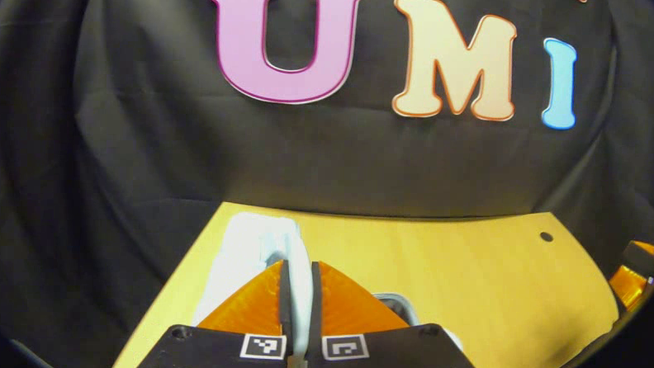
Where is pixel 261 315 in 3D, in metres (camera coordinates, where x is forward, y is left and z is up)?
(0.086, 0.023, -0.057)

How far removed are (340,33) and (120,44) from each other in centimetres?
52.7

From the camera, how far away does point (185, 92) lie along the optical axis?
19.60 inches

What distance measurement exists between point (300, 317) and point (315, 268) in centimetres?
3.9

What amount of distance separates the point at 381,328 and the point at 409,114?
1.771 ft

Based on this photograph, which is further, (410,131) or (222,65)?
(410,131)

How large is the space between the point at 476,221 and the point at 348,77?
23.52 inches

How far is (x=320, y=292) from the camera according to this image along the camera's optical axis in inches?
4.17

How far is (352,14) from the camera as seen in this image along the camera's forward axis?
0.403m

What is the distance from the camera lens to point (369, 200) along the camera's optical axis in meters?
0.694

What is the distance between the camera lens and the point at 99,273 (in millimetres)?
552

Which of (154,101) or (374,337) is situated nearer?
(374,337)

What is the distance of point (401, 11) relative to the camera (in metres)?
0.406

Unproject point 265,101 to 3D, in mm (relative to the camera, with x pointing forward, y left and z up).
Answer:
(518, 128, 195)

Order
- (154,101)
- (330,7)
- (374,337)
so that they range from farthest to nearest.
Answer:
(154,101)
(330,7)
(374,337)

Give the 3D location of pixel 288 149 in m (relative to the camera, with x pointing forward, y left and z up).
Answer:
(0.596, 0.088, 0.089)

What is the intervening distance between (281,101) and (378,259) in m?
0.449

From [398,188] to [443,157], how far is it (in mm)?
148

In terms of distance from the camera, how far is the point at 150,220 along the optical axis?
2.321 ft

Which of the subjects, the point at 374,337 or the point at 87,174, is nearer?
the point at 374,337

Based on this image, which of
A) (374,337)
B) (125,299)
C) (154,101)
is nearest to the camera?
(374,337)

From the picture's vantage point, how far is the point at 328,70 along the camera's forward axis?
0.475 meters

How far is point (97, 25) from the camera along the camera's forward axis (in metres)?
0.350
